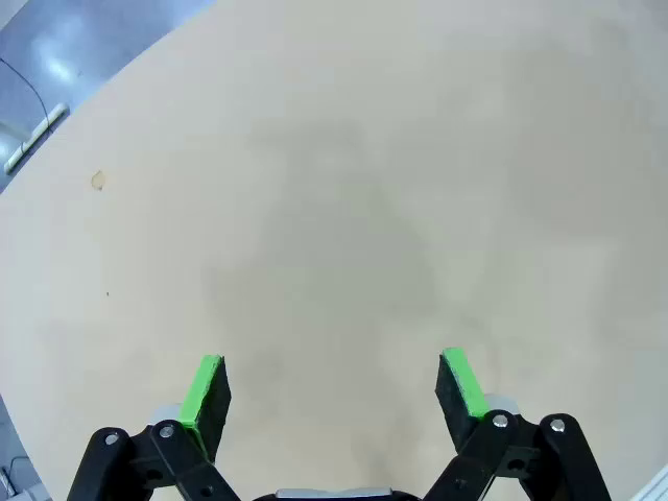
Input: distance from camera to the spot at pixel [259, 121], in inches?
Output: About 11.0 in.
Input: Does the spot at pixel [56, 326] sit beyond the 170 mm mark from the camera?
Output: Yes.
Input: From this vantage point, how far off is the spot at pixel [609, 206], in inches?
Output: About 9.3 in.
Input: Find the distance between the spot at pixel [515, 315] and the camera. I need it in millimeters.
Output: About 239 mm.
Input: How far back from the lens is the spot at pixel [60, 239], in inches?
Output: About 11.5 in.
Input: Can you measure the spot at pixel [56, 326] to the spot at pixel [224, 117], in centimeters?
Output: About 24.6 cm.
